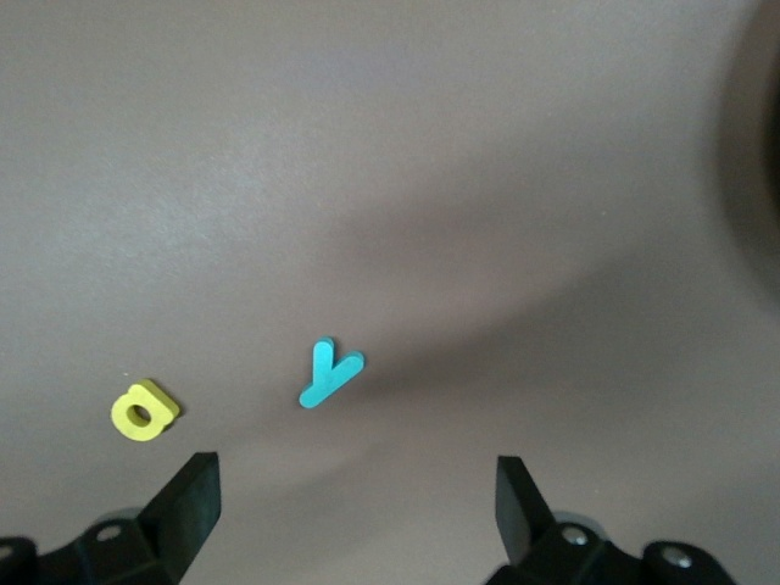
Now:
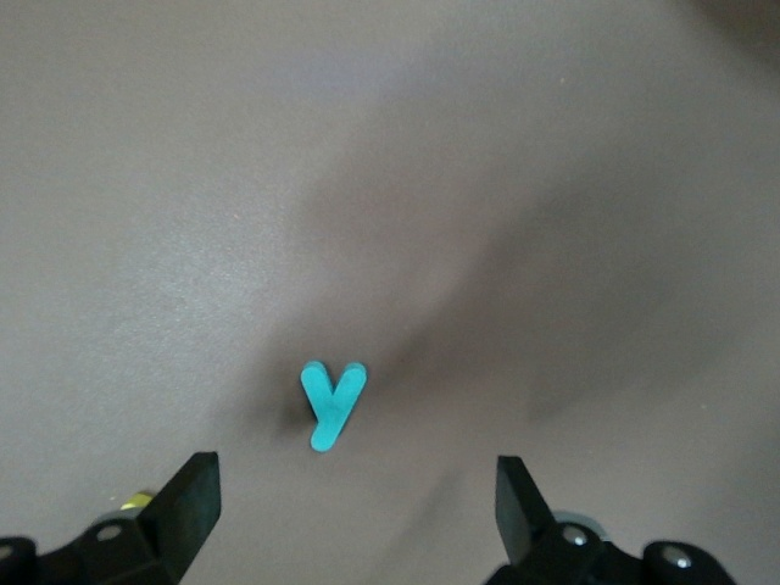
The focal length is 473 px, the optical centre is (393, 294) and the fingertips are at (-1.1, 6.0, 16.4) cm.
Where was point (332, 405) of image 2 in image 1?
[328, 376]
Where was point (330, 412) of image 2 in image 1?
[325, 381]
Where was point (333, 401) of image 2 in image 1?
[330, 374]
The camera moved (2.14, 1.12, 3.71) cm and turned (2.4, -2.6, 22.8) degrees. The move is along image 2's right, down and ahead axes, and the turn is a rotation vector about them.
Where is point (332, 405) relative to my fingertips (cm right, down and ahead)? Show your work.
Same point in image 1: (328, 376)
Lens distortion: small
With the camera's turn undone = (328, 376) rotated by (-2.4, 2.6, -22.8) degrees = (390, 410)
Disparity in x = 390 - 332 = 58 px
Pixels from centre = 390 - 393 = -3 px
Depth = (focal length · move right - pixels from centre · move ahead) / disparity = (473 · 2.14 - (-3) · 3.71) / 58 = (1012.22 - (-11.13)) / 58 = 1023.35 / 58 = 17.6 cm
Right of the camera = (x - centre x) · depth / focal length = (332 - 393) · 17.6 / 473 = -2.3 cm
Down from the camera = (y - centre y) · depth / focal length = (405 - 294) · 17.6 / 473 = 4.1 cm
Offset = (right, down, depth) - fingertips = (-2.3, 4.1, 17.6) - (-1.1, 6.0, 16.4) = (-1.2, -1.9, 1.2) cm
Between the fingers? maybe
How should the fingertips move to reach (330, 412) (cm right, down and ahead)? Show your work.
Same point in image 1: (325, 381)
Lens distortion: small
With the camera's turn undone = (325, 381) rotated by (-2.4, 2.6, -22.8) degrees = (389, 416)
Disparity in x = 389 - 330 = 59 px
Pixels from centre = 389 - 393 = -4 px
Depth = (focal length · move right - pixels from centre · move ahead) / disparity = (473 · 2.14 - (-4) · 3.71) / 59 = (1012.22 - (-14.84)) / 59 = 1027.06 / 59 = 17.4 cm
Right of the camera = (x - centre x) · depth / focal length = (330 - 393) · 17.4 / 473 = -2.3 cm
Down from the camera = (y - centre y) · depth / focal length = (412 - 294) · 17.4 / 473 = 4.3 cm
Offset = (right, down, depth) - fingertips = (-2.3, 4.3, 17.4) - (-1.1, 6.0, 16.4) = (-1.2, -1.7, 1.0) cm
Between the fingers? maybe
